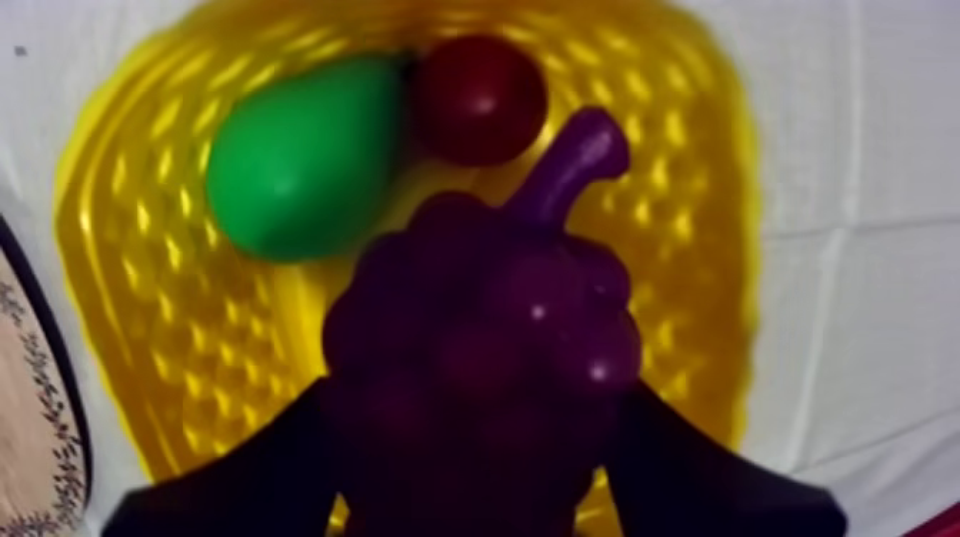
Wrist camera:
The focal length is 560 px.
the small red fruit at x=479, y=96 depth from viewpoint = 17.2 centimeters
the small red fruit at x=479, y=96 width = 4.6 centimeters
